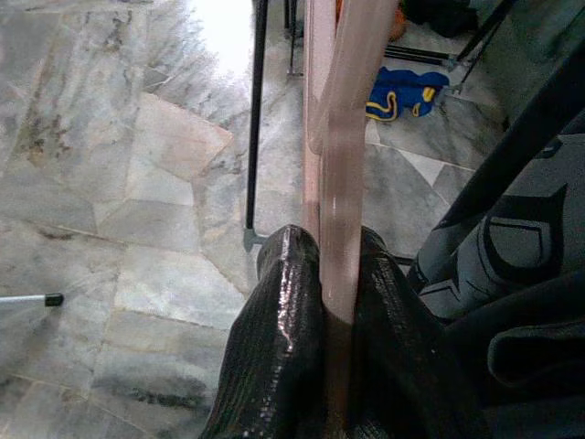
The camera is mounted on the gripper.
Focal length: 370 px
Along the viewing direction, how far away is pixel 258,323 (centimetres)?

around 6.2cm

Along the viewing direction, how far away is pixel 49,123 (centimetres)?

around 100.6cm

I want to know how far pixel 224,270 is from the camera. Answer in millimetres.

around 826mm

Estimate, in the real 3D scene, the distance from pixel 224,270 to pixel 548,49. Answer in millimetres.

around 907mm

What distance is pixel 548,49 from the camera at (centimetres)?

around 86.6cm

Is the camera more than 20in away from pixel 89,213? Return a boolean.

true

